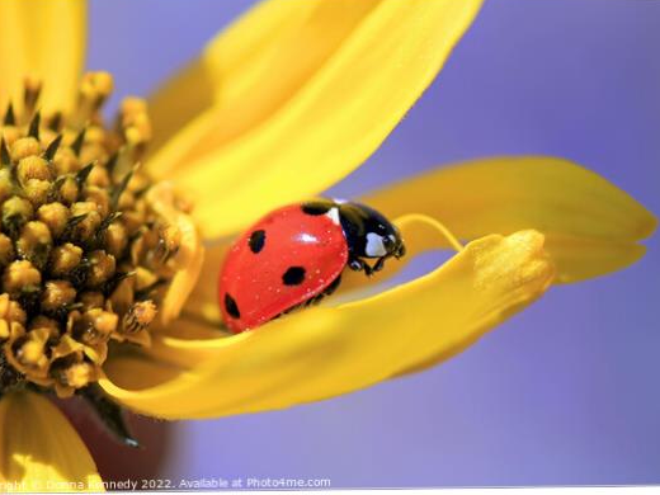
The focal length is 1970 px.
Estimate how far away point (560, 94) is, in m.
0.087
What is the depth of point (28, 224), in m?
0.076
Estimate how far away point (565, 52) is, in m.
0.086
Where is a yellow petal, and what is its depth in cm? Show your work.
Position in the image: (340, 338)
Endpoints: (123, 402), (550, 273)
Apparent size = √((550 - 123)² + (402 - 273)²) = 446 px
Actual size ≈ 1.6 cm
Distance = focal length · actual size / apparent size = 1970 · 1.6 / 446 = 7.1 cm
